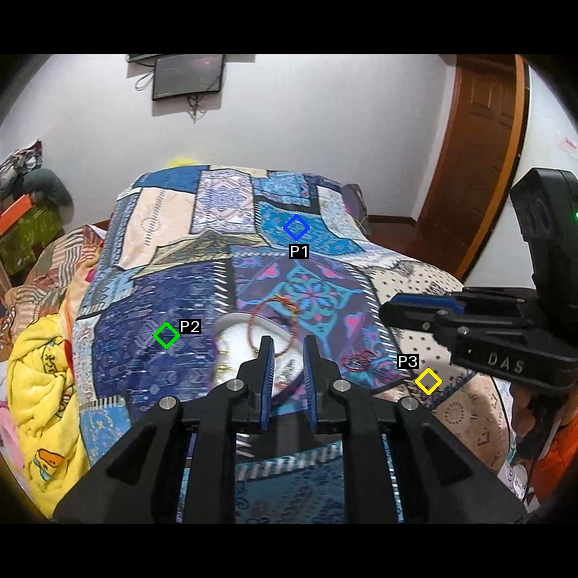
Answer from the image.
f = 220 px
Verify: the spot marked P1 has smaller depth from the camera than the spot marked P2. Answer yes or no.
No

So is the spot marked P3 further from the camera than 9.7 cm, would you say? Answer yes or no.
Yes

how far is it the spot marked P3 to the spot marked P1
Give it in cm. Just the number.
50.8

